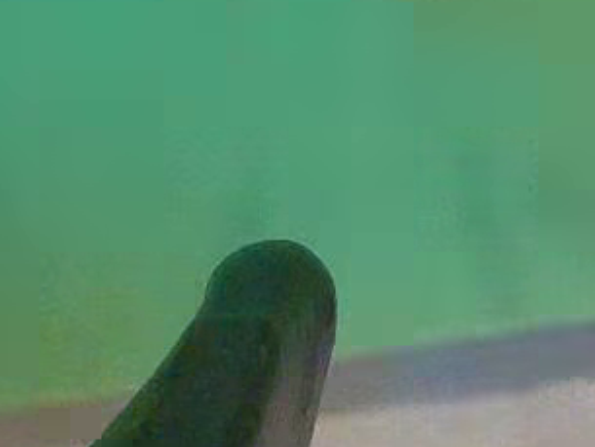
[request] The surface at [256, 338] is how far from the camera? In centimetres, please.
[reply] 7.4 cm
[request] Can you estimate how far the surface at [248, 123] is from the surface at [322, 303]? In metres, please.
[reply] 0.140 m
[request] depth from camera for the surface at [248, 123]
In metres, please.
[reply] 0.227 m
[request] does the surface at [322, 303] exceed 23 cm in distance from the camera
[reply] no
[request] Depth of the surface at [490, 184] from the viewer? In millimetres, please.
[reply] 249 mm
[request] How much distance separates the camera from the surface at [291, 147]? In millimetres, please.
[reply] 233 mm
